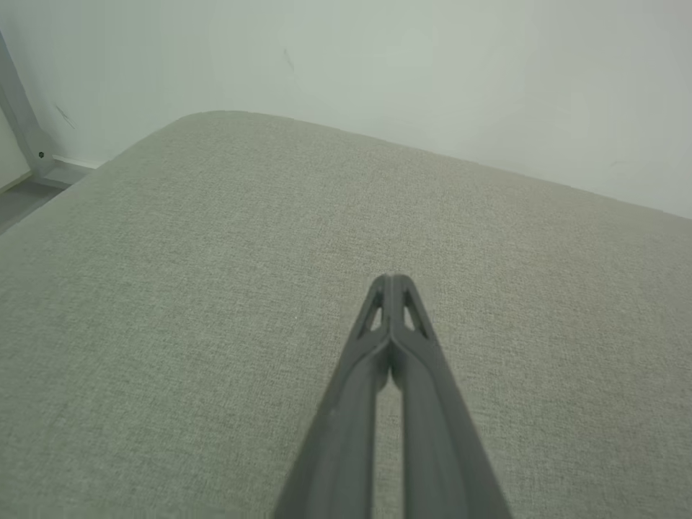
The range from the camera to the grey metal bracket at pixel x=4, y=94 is 62.7 centimetres.
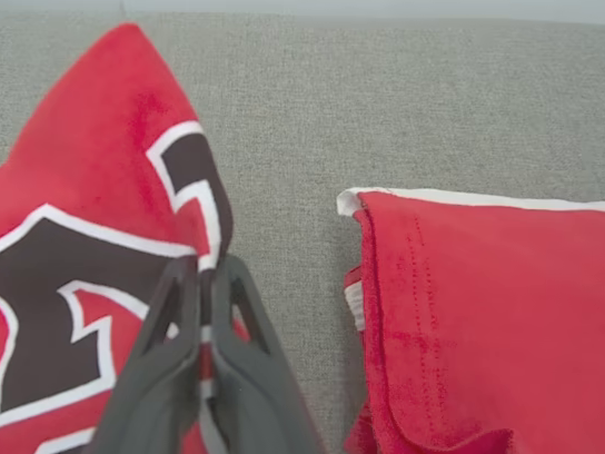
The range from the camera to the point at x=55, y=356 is 12.0 centimetres.
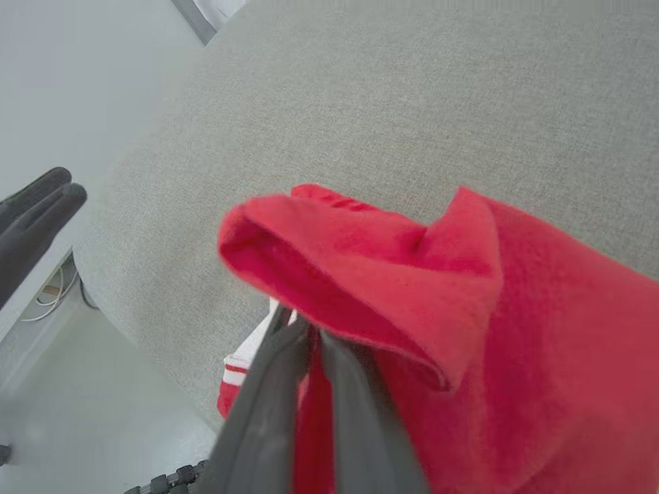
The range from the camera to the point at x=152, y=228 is 32.1 centimetres.
